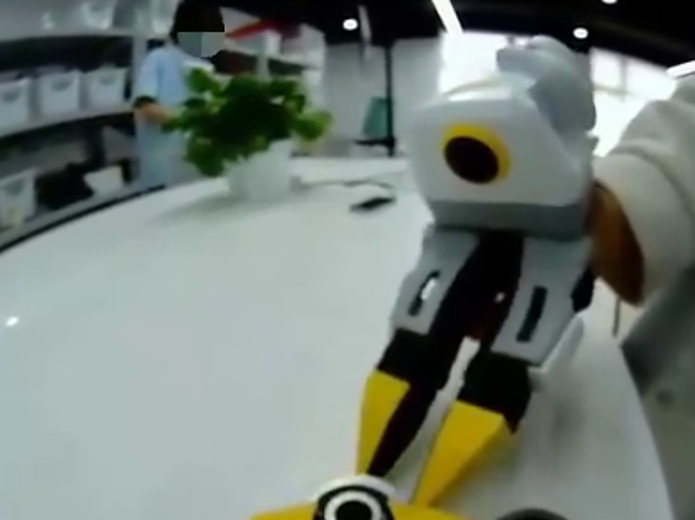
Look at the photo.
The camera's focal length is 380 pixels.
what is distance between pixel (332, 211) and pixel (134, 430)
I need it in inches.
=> 20.7
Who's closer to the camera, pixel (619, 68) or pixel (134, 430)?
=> pixel (134, 430)
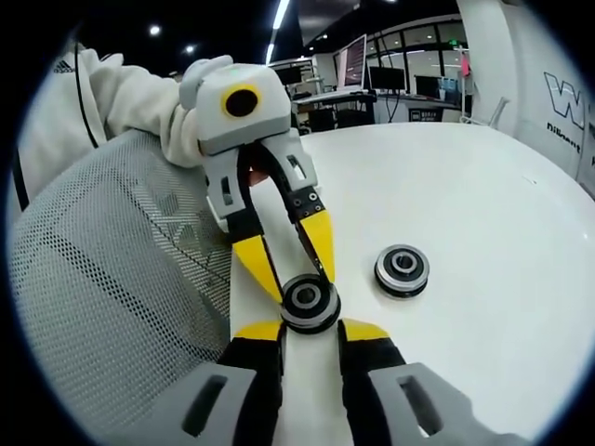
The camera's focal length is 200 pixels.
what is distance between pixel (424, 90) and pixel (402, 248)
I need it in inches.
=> 136.8
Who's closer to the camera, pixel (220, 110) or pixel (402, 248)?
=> pixel (220, 110)
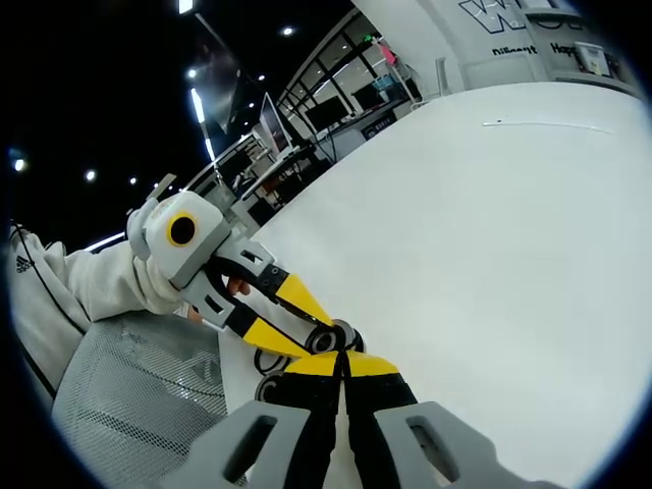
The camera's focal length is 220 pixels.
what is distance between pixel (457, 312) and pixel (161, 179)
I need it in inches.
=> 213.3
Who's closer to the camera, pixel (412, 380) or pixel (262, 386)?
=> pixel (412, 380)
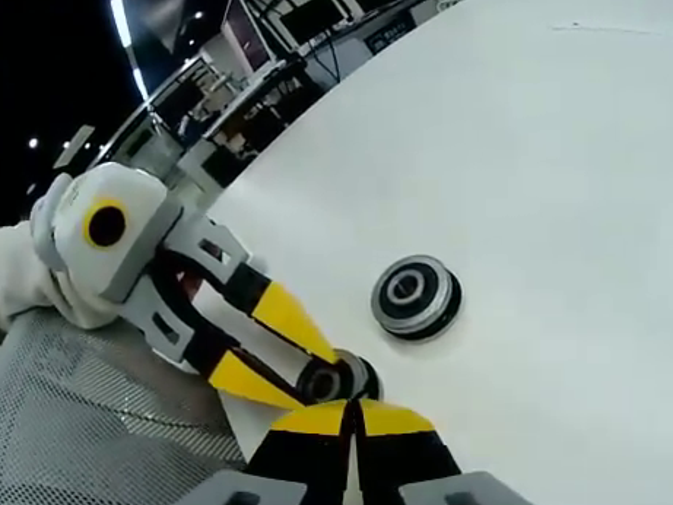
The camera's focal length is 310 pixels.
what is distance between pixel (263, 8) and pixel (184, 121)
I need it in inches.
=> 92.8
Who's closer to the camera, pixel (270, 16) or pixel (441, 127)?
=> pixel (441, 127)
